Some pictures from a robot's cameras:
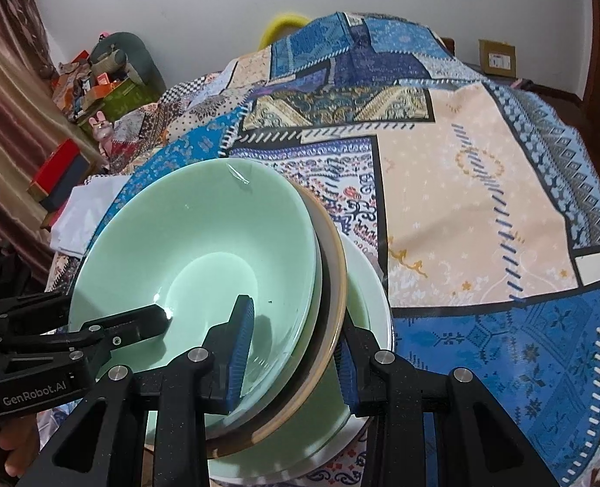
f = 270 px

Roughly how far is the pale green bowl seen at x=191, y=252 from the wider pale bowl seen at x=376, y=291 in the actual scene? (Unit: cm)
11.7 cm
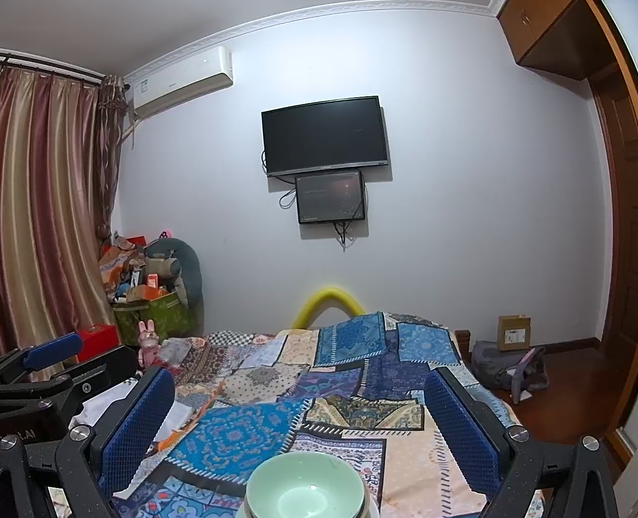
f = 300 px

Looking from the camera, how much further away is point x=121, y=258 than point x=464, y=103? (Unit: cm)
27.1 cm
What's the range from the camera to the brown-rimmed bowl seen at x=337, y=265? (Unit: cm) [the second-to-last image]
10.3 cm
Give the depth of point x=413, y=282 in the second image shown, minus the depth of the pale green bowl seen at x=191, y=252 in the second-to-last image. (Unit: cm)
160.7 cm
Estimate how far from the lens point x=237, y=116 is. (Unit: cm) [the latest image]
184.7 cm
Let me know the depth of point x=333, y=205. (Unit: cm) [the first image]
22.3 cm
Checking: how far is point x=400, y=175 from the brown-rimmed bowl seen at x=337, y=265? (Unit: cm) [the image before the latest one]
16.2 cm
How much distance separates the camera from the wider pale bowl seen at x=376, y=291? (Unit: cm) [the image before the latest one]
14.7 cm
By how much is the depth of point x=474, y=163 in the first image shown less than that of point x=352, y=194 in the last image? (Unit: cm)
149.2 cm
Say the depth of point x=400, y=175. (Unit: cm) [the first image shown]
22.6 cm
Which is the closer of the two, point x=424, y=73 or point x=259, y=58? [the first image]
Point x=424, y=73
